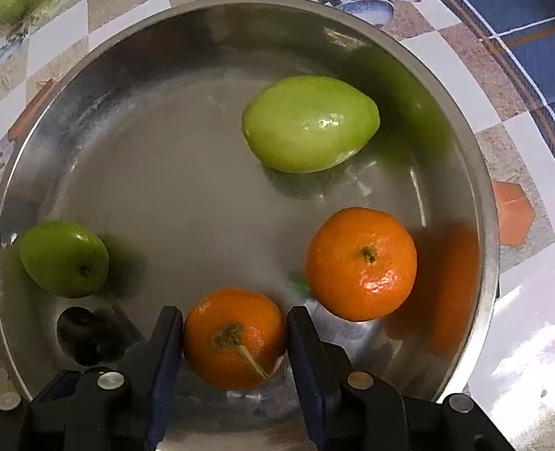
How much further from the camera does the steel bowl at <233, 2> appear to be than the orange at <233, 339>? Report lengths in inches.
The steel bowl at <233, 2> sits 1.3 inches further back.

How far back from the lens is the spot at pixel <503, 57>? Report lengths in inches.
5.7 inches, roughly.

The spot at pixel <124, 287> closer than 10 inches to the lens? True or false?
True

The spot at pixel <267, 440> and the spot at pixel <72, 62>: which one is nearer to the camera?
That's the spot at pixel <267, 440>.

